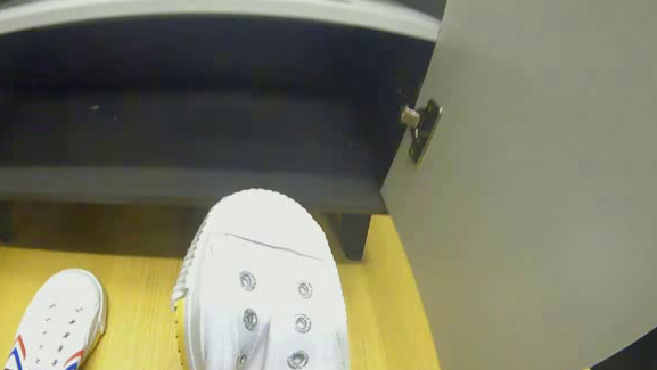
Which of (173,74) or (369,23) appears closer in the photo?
(369,23)

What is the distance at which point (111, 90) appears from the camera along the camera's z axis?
454 millimetres

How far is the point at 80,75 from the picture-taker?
433mm

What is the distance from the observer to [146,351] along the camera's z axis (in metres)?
0.275

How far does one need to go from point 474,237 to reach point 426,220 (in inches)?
2.37

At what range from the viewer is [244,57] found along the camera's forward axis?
1.603 feet

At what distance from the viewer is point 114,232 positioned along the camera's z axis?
1.244 ft

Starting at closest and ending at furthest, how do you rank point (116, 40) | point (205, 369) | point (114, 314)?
point (205, 369), point (114, 314), point (116, 40)

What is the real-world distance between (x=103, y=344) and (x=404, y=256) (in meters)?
0.384

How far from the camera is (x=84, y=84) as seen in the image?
17.52 inches

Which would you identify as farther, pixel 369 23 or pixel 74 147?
pixel 74 147

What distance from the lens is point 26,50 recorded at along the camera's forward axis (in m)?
0.350

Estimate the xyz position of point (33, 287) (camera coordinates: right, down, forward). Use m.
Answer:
(-0.312, 0.121, 0.283)

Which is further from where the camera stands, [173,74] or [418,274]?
[173,74]

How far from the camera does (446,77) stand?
0.265 metres

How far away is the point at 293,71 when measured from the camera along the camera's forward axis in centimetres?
51.9

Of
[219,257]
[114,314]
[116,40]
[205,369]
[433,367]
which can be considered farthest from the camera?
[116,40]

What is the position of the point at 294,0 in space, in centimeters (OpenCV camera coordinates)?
(-1.2, -14.0, 21.8)

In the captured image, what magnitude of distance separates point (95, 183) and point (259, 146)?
18.4cm

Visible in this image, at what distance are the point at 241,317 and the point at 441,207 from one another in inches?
7.43

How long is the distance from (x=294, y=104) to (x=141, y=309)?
0.364m

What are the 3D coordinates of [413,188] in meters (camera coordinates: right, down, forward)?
(0.075, 0.002, 0.314)

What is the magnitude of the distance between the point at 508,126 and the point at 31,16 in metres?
0.324
